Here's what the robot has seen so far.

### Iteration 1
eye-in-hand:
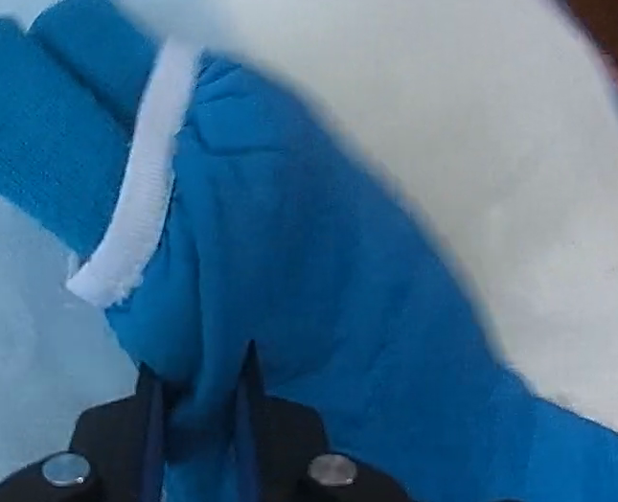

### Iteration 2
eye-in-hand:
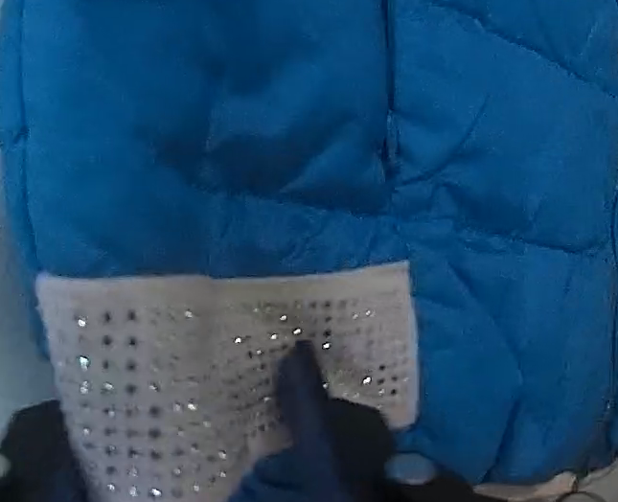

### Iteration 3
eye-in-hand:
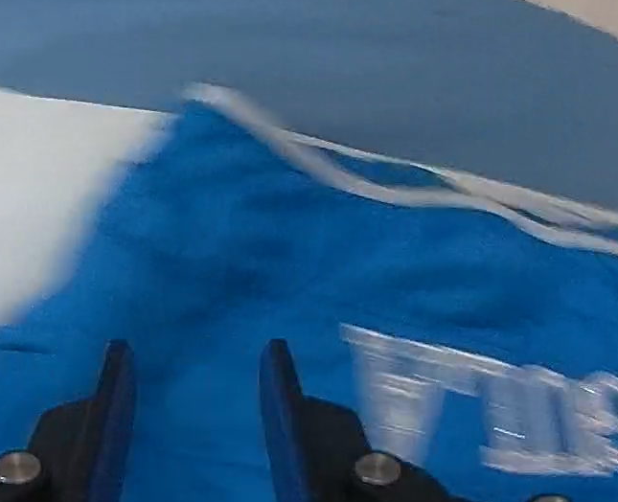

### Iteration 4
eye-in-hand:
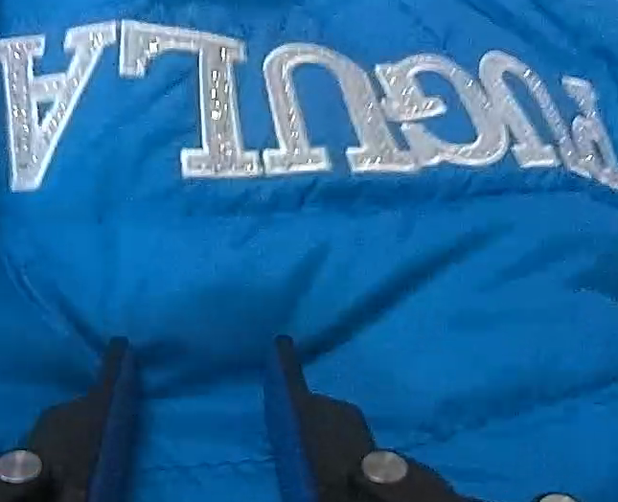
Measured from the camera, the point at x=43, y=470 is 2.9 inches away.
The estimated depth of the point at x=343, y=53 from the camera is 7.2 inches.
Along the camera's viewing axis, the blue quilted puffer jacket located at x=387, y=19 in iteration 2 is 5.5 inches out.
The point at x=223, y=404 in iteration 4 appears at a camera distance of 5.0 inches.
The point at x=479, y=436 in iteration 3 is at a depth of 9.0 inches.
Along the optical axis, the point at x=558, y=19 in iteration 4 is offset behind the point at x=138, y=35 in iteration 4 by 3.6 inches.
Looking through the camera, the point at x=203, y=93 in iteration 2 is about 4.3 inches away.
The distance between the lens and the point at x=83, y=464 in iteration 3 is 3.1 inches.
